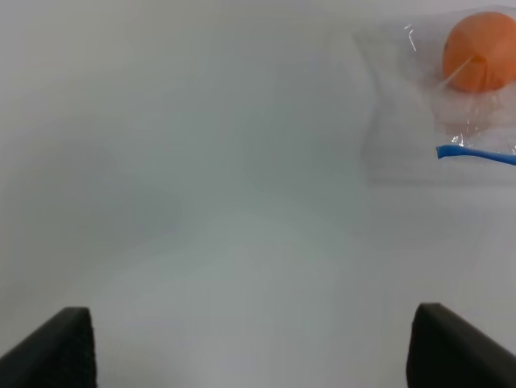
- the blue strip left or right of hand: Right.
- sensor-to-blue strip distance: 402 mm.
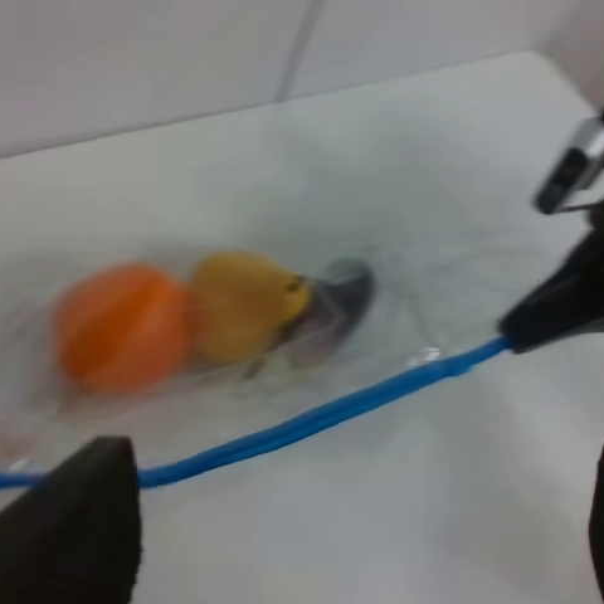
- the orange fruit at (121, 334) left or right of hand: Left.
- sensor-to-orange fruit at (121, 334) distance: 446 mm.
